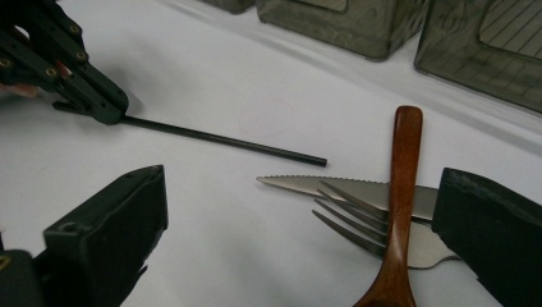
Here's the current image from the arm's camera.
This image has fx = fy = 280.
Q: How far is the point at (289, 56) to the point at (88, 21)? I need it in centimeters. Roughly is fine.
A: 31 centimeters
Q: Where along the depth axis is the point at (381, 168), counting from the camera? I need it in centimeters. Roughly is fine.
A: 15 centimeters
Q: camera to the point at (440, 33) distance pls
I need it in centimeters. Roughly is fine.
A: 18 centimeters
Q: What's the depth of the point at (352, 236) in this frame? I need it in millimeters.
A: 132 millimeters
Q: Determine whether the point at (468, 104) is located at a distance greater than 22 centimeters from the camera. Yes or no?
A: no
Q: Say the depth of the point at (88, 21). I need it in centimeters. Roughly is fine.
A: 37 centimeters
